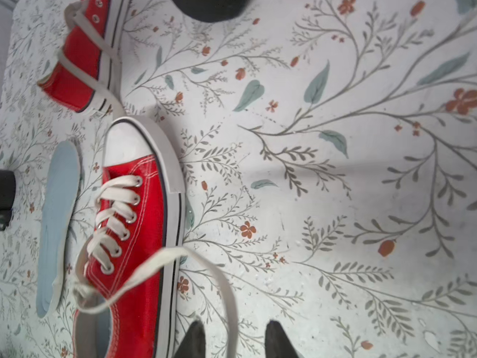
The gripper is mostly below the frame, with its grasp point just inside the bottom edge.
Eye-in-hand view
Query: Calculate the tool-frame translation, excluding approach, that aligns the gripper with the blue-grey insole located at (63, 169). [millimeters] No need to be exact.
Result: left: 262 millimeters, then down: 40 millimeters
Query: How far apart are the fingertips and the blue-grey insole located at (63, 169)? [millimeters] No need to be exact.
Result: approx. 386 millimeters
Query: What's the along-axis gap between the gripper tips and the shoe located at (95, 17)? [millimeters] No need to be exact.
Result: approx. 305 millimeters
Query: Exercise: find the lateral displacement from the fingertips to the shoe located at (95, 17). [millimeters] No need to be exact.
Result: left: 181 millimeters
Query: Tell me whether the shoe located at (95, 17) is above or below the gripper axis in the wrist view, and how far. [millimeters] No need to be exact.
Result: up: 141 millimeters
